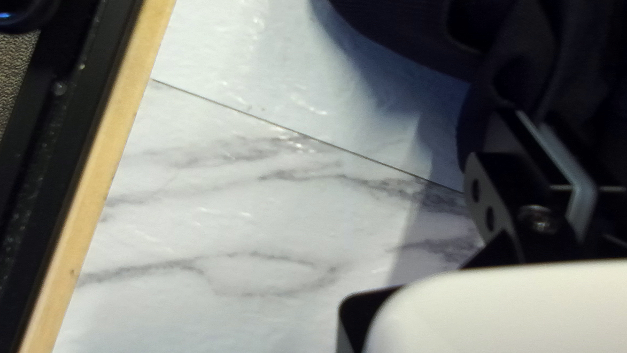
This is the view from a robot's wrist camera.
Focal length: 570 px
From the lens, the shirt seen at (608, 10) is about seventeen centimetres away.
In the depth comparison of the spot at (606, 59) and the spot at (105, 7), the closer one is the spot at (105, 7).
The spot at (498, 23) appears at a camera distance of fifteen centimetres.
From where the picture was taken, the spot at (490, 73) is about fifteen centimetres away.
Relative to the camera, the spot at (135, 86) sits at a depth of fifteen centimetres.
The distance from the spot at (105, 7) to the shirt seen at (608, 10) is fourteen centimetres.
